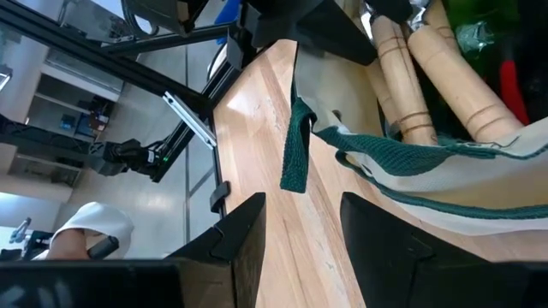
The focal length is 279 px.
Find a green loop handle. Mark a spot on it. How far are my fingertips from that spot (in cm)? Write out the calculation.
Where the fingertips would meet: at (302, 203), depth ≈ 10.9 cm
Green loop handle: at (298, 146), depth ≈ 14.6 cm
Forward = object depth − fingertip depth = 14.6 − 10.9 = 3.7 cm
Right of the fingertips ≈ 0.2 cm
Down from the fingertips ≈ -2.4 cm
Total distance = √(forward² + right² + down²) = √(3.7² + 0.2² + (-2.4)²) = 4.4 cm
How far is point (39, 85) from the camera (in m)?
4.50
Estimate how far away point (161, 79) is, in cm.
54.8
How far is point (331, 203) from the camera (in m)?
0.30
